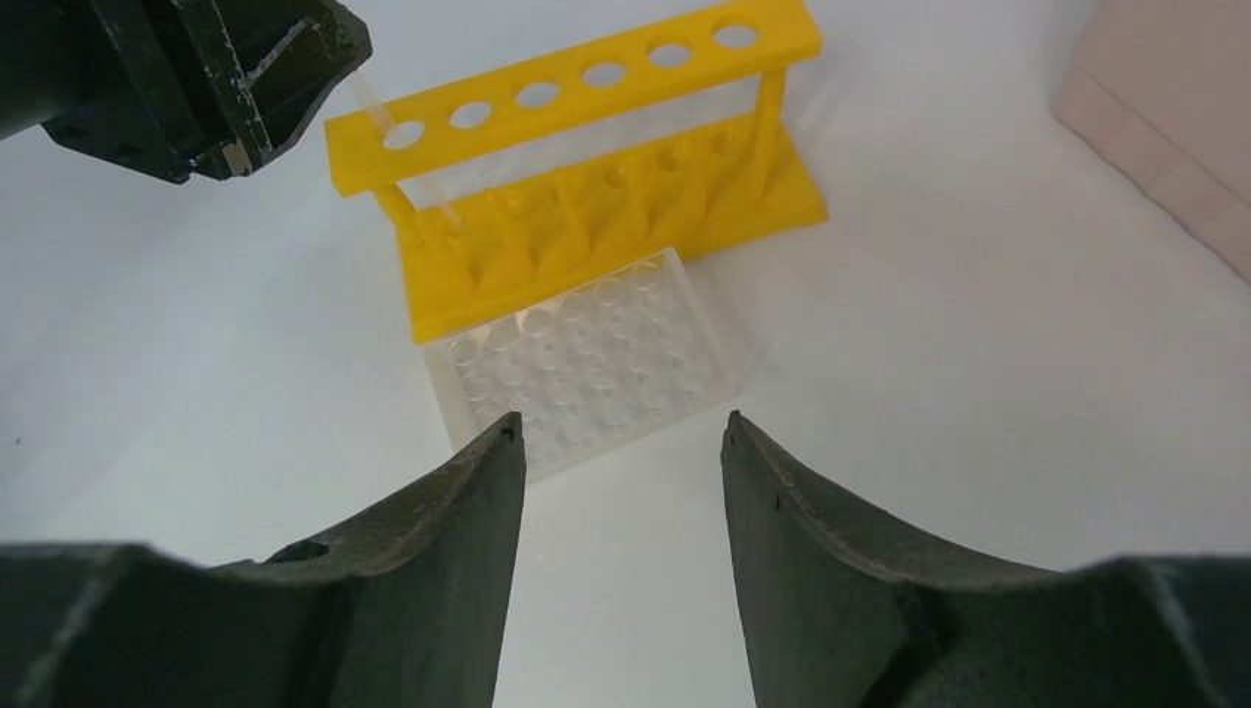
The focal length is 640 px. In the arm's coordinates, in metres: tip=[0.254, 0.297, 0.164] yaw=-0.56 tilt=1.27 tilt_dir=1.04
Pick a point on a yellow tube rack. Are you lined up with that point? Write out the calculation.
Yellow tube rack: pixel (710, 188)
Where the gripper would land if lowered straight down: (661, 516)
Offset right in the picture: about 0.031 m
Offset up in the picture: about 0.175 m
Picture right, in the arm's axes = (cos(yaw), sin(yaw)) = (cos(-0.56), sin(-0.56)) = (0.847, -0.531)
Picture up, in the arm's axes = (-sin(yaw), cos(yaw)) = (0.531, 0.847)
Move = offset right * picture right + offset up * picture up = 0.031 * (0.847, -0.531) + 0.175 * (0.531, 0.847) = (0.119, 0.132) m
Goal = tip + move = (0.254, 0.297) + (0.119, 0.132) = (0.373, 0.429) m
Distance to move = sqrt(0.119^2 + 0.132^2) = 0.178 m
Lined up (within 0.02 m)? 0.178 >= 0.02, so no
